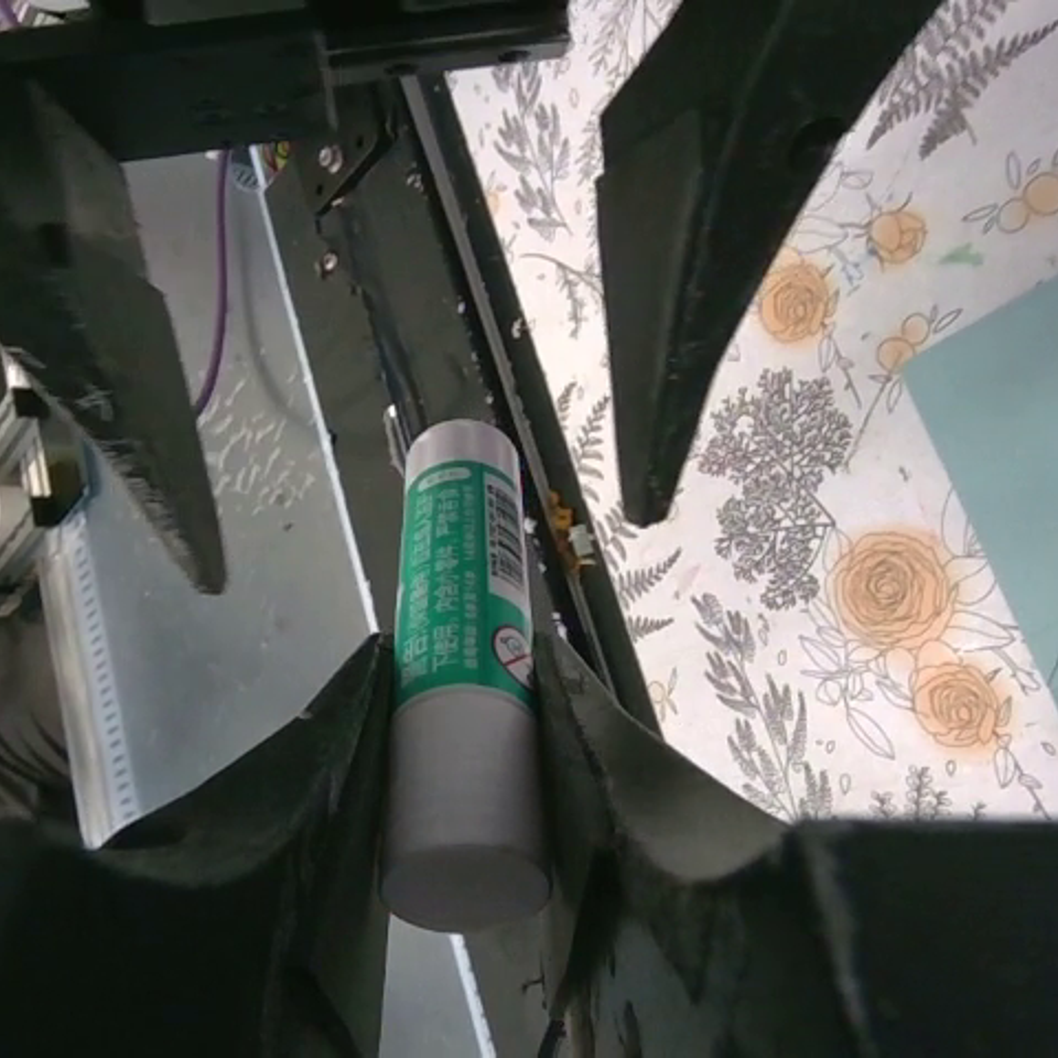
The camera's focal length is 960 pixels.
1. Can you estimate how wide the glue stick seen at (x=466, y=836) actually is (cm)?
1.7 cm.
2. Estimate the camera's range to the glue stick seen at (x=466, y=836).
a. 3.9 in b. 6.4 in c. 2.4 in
a. 3.9 in
